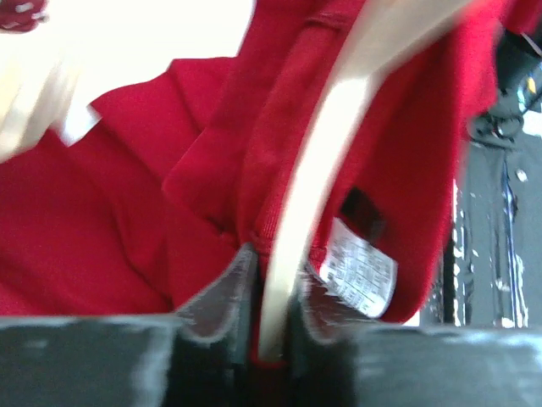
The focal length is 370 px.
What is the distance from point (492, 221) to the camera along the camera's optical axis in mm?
365

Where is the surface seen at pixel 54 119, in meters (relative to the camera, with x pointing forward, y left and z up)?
(0.317, 0.187, 0.072)

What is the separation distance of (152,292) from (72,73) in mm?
214

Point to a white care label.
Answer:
(359, 267)

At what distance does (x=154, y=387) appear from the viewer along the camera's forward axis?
3.3 centimetres

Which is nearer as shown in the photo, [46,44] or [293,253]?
[293,253]

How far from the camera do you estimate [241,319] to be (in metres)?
0.080

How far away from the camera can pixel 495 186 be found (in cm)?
38.1

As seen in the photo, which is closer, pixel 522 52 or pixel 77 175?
pixel 77 175

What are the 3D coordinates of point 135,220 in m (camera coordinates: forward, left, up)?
(0.299, 0.110, -0.013)

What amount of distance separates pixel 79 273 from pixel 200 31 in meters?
0.272

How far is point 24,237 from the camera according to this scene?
27.6cm

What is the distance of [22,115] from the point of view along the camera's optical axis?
0.307m

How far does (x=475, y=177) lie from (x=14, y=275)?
42.5cm

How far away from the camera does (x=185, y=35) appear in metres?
0.385

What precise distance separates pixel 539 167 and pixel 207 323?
1.484 ft

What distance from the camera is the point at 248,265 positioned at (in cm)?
11.5

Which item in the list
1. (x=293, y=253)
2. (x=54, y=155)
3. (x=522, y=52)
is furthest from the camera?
(x=522, y=52)
